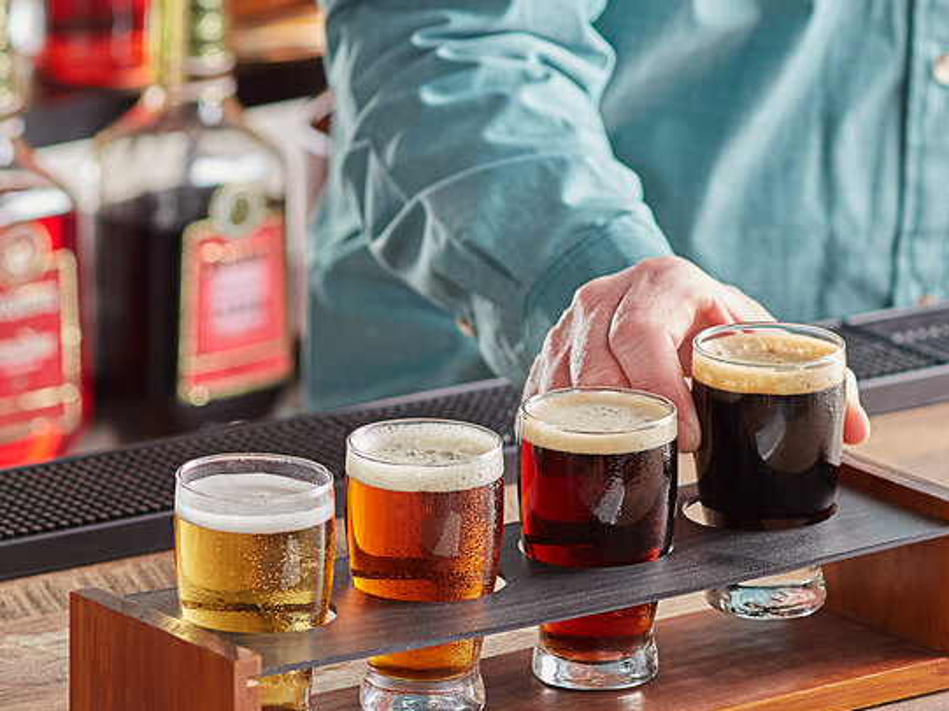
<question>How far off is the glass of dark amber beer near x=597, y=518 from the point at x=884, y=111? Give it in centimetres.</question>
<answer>62.7 centimetres</answer>
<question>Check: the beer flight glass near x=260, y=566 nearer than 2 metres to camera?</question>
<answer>Yes</answer>
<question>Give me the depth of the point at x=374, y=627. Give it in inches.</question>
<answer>47.5 inches</answer>
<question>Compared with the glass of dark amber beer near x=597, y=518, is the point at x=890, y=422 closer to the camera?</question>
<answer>No</answer>
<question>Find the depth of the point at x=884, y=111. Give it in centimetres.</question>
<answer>180.9 centimetres</answer>
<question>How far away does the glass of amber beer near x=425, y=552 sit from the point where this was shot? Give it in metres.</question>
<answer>1.222 metres</answer>
